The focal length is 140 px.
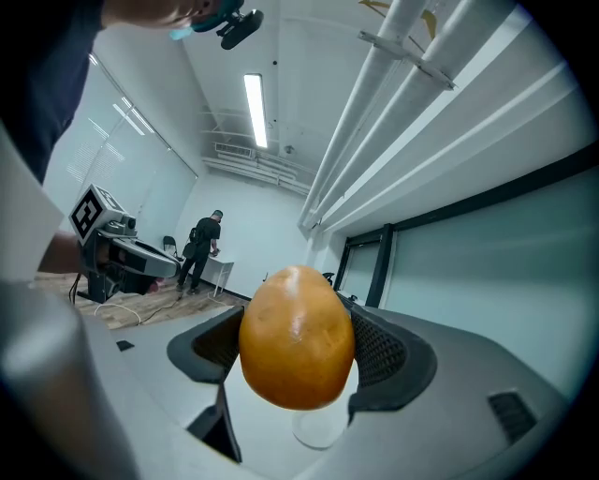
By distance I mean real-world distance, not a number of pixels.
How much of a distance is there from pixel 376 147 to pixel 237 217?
3.078m

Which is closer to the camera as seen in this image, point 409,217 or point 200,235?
point 409,217

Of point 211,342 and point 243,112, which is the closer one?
point 211,342

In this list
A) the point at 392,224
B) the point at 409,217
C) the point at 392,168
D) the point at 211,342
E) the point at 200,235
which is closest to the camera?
the point at 211,342

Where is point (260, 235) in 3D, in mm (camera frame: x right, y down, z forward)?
(-885, -46, 3152)

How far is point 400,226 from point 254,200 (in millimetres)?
3020

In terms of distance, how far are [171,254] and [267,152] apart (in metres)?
3.285

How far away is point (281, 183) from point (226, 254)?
203.0 centimetres

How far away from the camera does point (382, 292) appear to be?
1.158 metres

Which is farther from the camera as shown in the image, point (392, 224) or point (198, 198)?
point (198, 198)

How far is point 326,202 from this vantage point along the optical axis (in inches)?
68.14

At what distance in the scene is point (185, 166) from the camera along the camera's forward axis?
2.412m

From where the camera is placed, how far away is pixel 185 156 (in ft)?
7.499

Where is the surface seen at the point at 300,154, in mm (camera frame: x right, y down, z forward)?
(30, -1779, 2755)

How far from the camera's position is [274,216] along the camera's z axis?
3.253m

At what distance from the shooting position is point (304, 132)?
219.5 centimetres

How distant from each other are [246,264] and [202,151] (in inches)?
115.96

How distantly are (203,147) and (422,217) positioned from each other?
4238 millimetres

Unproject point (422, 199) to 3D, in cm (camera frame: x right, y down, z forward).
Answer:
(80.1, -25.1, 73.2)

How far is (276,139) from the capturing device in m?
2.559

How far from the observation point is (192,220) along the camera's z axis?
2894 mm

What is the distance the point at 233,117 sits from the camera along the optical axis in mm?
2155

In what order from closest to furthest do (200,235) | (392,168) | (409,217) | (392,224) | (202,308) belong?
1. (392,168)
2. (409,217)
3. (392,224)
4. (202,308)
5. (200,235)
